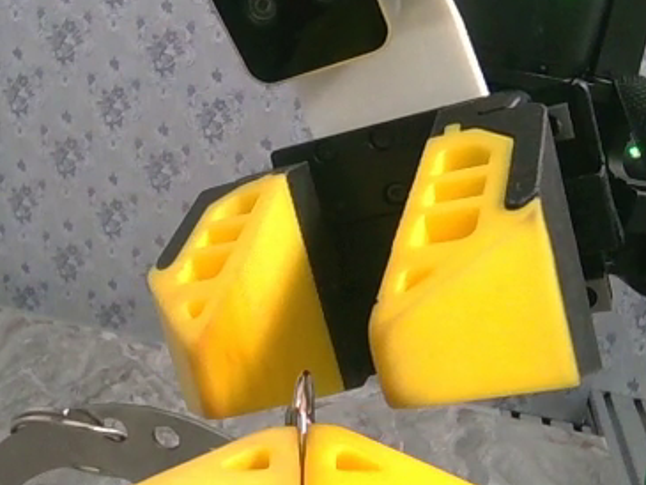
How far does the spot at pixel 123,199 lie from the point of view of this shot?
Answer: 30.6 inches
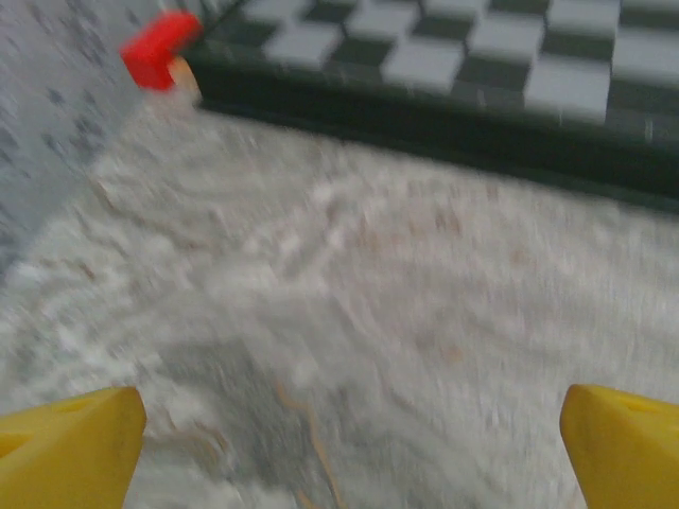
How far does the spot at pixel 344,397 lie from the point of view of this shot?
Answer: 7.1 inches
